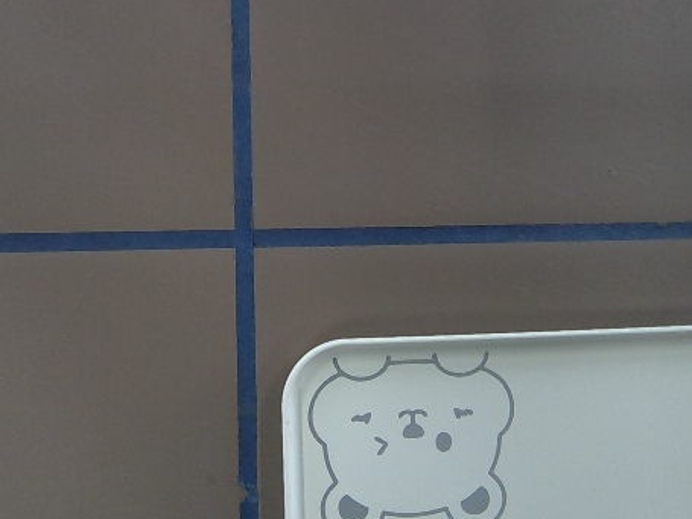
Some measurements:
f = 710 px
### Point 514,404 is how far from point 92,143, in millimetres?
Approx. 268 millimetres

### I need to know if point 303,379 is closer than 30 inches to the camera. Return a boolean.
True

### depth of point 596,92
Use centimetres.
Approx. 40.5 centimetres

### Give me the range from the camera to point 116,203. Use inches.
Approx. 14.3 inches

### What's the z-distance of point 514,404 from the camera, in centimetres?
Approx. 40.0 centimetres

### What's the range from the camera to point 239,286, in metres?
Approx. 0.376 metres

